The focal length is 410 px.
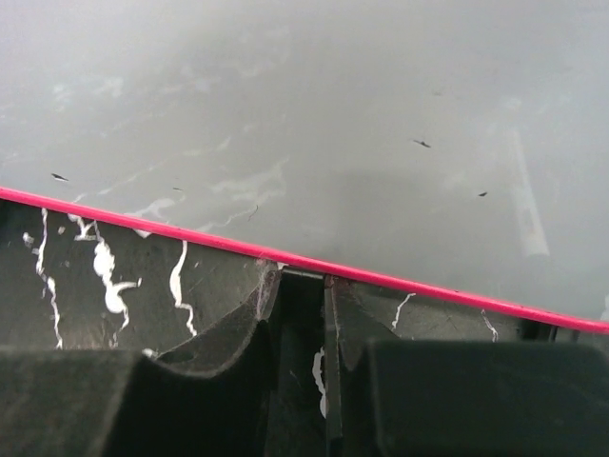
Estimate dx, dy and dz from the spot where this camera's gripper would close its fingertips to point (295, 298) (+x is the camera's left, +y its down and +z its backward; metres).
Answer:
(0.003, 0.007, -0.003)

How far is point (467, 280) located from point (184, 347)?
0.108 meters

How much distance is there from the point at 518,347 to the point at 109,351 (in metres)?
0.034

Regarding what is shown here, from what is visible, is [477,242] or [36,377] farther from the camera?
[477,242]

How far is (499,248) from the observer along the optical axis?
0.148 meters

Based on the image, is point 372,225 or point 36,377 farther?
point 372,225

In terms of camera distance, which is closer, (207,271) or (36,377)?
(36,377)

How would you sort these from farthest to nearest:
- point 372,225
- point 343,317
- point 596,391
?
point 372,225 > point 343,317 > point 596,391

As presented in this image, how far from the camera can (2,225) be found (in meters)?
0.174

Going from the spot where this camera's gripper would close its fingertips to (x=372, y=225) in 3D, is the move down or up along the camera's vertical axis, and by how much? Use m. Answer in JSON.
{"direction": "up", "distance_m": 0.020}

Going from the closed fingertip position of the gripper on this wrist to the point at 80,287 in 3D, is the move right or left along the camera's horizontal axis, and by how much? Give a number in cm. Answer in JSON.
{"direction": "left", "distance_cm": 8.8}

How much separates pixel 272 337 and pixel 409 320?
6.6cm

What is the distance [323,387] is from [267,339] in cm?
6.4

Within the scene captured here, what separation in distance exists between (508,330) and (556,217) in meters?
0.043

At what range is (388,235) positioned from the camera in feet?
0.506

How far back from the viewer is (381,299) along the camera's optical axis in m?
0.150

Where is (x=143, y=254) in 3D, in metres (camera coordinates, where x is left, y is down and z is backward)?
(0.063, 0.010, -0.164)

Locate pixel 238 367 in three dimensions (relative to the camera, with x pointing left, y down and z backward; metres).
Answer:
(0.011, 0.022, -0.066)

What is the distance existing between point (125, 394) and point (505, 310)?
5.64 inches

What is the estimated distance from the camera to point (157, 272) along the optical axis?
16.2cm

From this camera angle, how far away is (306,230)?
0.518 feet

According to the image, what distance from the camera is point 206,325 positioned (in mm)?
156

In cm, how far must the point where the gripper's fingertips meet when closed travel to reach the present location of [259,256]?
2.1

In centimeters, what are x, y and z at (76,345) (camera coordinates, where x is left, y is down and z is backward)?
(8.8, 4.5, -16.2)

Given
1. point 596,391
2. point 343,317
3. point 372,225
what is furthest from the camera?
point 372,225

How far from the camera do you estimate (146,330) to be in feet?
0.522

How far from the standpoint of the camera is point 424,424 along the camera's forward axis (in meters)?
0.030
